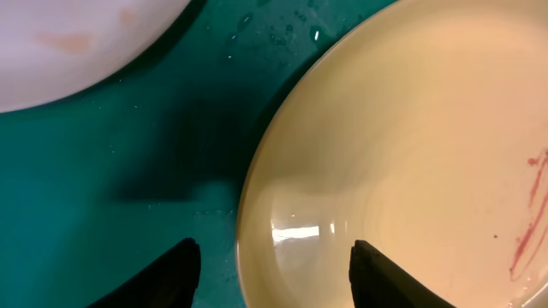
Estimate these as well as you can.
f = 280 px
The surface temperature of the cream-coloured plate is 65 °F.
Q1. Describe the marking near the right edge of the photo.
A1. There are reddish streaks smeared on the cream-coloured surface.

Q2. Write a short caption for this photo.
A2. Gripper reaching for a smeared cream plate

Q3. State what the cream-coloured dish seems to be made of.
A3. It seems to be made of a smooth, glossy material such as ceramic or plastic.

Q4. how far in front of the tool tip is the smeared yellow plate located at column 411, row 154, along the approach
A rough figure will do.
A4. 4 cm

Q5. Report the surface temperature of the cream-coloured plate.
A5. The surface temperature of the cream-coloured plate is 65 °F.

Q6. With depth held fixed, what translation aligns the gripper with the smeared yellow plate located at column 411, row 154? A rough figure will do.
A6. 6 cm to the right, 2 cm up

